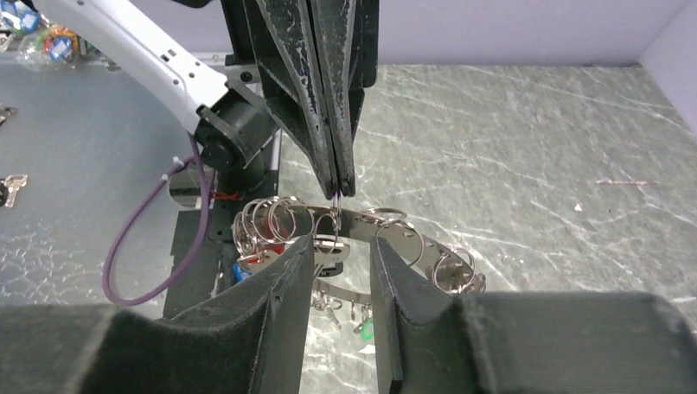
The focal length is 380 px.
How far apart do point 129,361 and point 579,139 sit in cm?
71.3

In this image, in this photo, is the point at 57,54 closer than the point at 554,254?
No

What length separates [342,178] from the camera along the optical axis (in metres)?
0.142

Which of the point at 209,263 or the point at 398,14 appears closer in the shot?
the point at 209,263

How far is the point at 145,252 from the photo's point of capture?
47.2 centimetres

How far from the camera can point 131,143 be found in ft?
1.870

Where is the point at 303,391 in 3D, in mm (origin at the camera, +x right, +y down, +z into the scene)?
(-47, 206, 395)

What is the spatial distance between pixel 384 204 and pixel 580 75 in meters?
0.497

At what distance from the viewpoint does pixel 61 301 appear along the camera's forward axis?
43.6 centimetres

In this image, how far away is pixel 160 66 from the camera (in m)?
0.392

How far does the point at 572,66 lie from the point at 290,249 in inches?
31.27

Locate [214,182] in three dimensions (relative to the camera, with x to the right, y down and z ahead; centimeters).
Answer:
(-18.6, -2.0, 52.6)

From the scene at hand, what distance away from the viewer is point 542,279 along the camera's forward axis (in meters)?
0.472

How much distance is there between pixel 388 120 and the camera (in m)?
0.620

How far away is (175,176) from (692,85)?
34.39 inches

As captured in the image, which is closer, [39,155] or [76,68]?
[39,155]

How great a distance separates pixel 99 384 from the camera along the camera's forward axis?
3.1 cm

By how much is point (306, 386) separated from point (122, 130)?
0.470 m

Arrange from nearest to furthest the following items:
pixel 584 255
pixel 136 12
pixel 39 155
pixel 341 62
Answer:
1. pixel 341 62
2. pixel 136 12
3. pixel 584 255
4. pixel 39 155

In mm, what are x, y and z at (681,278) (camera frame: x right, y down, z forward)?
(437, 107, 477)

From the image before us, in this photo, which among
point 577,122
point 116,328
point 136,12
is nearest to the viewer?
point 116,328

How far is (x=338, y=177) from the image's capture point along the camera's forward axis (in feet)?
0.477

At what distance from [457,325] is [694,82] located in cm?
87.5
